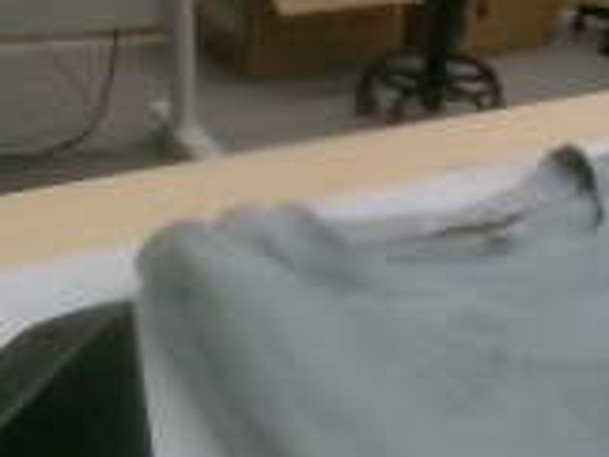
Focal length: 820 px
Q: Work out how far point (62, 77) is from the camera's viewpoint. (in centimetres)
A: 222.0 centimetres
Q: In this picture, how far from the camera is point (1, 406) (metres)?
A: 0.074 metres
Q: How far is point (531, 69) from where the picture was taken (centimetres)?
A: 257.4 centimetres
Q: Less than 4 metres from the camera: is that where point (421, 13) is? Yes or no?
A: yes
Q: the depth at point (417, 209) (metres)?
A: 0.365 metres
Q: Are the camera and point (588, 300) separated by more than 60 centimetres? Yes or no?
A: no
